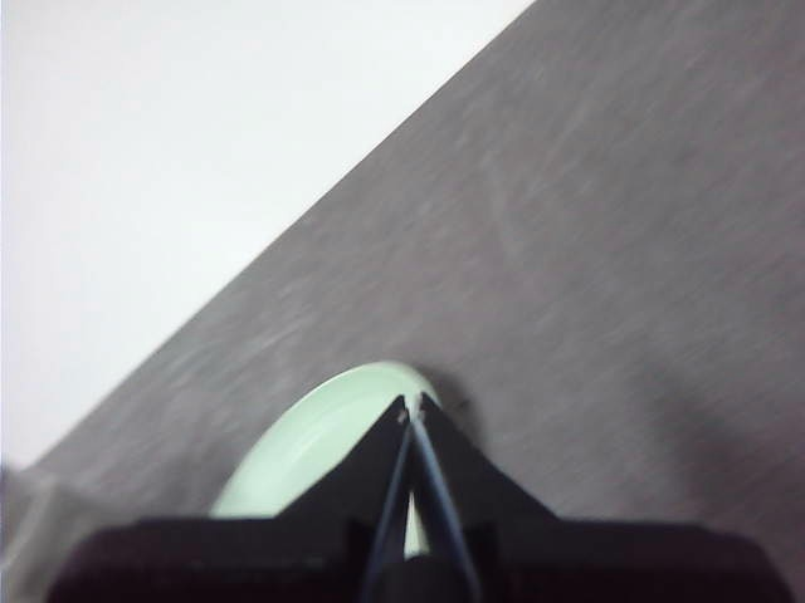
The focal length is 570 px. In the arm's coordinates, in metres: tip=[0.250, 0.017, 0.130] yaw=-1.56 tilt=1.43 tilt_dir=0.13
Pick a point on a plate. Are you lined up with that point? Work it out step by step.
Plate: pixel (322, 440)
Where the gripper would land, going straight down: below the picture
Error right in the picture ~ -0.161 m
Error up in the picture ~ 0.169 m
Picture right, in the arm's axes = (cos(yaw), sin(yaw)) = (cos(-1.56), sin(-1.56)) = (0.011, -1.000)
Picture up, in the arm's axes = (-sin(yaw), cos(yaw)) = (1.000, 0.011)
Move = error right * picture right + error up * picture up = -0.161 * (0.011, -1.000) + 0.169 * (1.000, 0.011) = (0.167, 0.163) m
New position = tip + move = (0.250, 0.017) + (0.167, 0.163) = (0.417, 0.180) m
Distance to move = sqrt(0.167**2 + 0.163**2) = 0.233 m
Lined up (within 0.02 m)? 0.233 >= 0.02, so no
